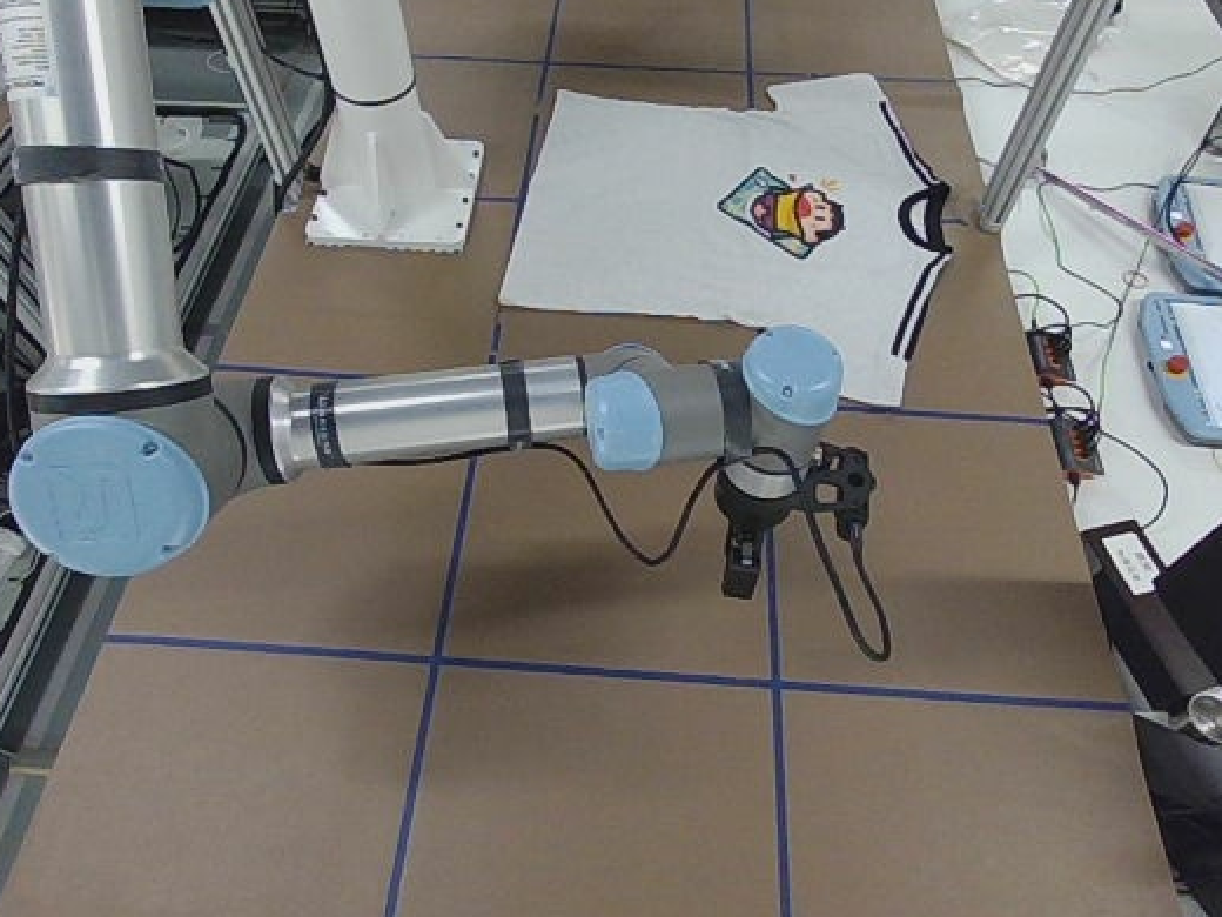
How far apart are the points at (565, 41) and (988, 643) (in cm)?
136.4
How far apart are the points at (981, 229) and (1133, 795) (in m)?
0.872
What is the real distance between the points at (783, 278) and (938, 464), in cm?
38.2
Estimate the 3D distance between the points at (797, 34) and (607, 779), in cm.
149.6
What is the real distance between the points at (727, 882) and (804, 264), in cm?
90.2
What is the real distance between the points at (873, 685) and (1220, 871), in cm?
41.1
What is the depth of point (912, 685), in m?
1.007
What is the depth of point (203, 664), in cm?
101.9
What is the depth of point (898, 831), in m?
0.917
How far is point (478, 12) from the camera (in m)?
1.804
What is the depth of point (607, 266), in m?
1.372
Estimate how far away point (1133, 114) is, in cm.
180.1
